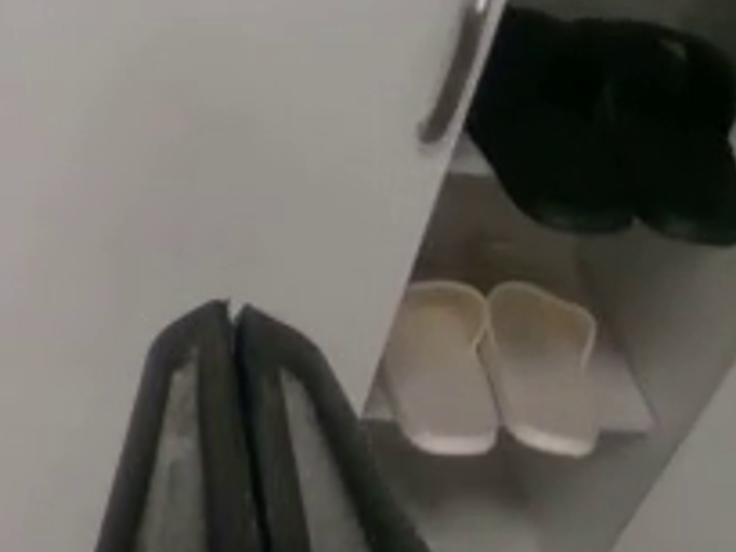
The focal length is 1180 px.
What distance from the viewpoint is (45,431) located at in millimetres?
542

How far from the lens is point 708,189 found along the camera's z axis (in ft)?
1.893

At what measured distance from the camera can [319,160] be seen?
18.71 inches

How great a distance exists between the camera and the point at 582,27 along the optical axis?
25.37 inches

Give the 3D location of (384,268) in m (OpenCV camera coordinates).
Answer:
(0.004, -0.002, 0.521)

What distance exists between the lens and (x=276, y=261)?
0.505 m

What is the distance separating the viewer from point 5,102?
16.63 inches

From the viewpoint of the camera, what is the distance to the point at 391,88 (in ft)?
1.514

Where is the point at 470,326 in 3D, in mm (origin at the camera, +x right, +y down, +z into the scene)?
(56, 31, 722)

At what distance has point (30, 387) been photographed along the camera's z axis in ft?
1.711

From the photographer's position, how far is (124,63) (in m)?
0.426
